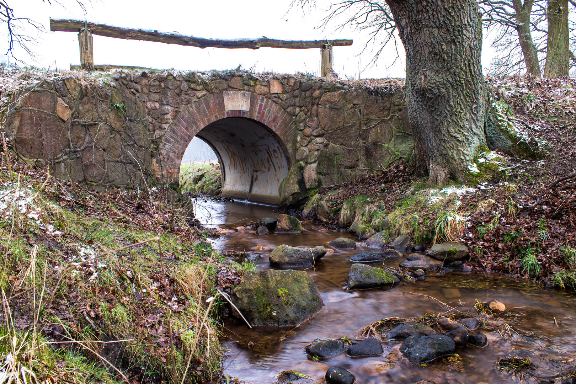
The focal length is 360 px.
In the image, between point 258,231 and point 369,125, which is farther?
point 369,125

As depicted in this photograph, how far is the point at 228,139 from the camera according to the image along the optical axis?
31.7 feet

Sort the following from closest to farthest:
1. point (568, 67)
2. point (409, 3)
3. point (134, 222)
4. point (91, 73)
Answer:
point (134, 222)
point (409, 3)
point (91, 73)
point (568, 67)

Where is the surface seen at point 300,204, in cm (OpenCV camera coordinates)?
(29, 29, 816)

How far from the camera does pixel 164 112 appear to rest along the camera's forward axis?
264 inches

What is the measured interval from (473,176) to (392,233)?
57.1 inches

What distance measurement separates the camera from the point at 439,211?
5016 mm

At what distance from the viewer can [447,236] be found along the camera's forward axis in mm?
4684

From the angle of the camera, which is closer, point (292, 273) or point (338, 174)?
point (292, 273)

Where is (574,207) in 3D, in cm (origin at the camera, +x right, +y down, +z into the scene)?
(315, 17, 398)

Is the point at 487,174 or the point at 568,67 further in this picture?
the point at 568,67

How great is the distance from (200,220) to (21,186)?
4980mm

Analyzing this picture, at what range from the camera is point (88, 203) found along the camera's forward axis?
4.17 meters

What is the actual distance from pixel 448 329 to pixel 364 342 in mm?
677

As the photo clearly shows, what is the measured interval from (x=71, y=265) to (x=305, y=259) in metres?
3.37

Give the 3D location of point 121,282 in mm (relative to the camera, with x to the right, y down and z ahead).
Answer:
(-1157, 626, 2516)

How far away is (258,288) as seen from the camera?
3.12 meters

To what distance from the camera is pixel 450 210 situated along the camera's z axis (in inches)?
194

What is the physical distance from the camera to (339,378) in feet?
7.15

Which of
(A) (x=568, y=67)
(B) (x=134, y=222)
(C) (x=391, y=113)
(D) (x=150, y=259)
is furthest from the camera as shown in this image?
(A) (x=568, y=67)

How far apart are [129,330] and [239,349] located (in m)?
0.80

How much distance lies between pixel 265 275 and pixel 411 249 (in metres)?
2.55

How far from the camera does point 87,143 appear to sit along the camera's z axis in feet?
18.1
